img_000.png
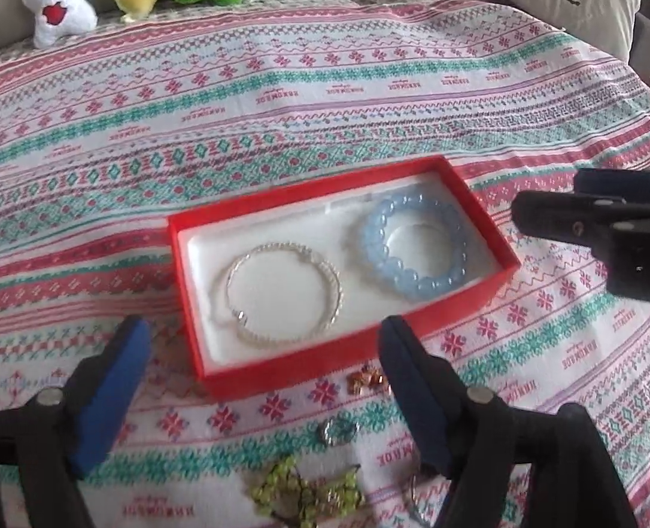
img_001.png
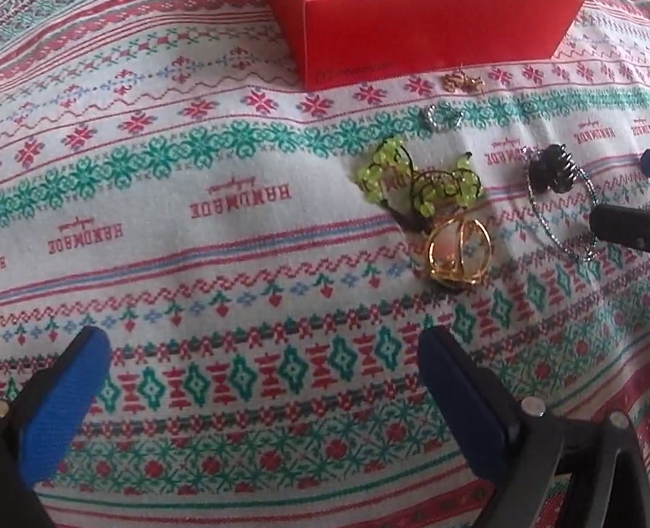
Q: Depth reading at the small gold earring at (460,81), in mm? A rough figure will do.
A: It's about 173 mm away.
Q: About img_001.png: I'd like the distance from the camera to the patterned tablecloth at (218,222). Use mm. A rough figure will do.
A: The depth is 137 mm.
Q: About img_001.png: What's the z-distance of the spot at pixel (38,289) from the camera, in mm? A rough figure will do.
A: The spot at pixel (38,289) sits about 126 mm away.
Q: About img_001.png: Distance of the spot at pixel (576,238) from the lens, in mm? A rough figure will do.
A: Roughly 152 mm.
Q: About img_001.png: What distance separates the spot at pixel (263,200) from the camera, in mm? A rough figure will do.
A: Maybe 140 mm.
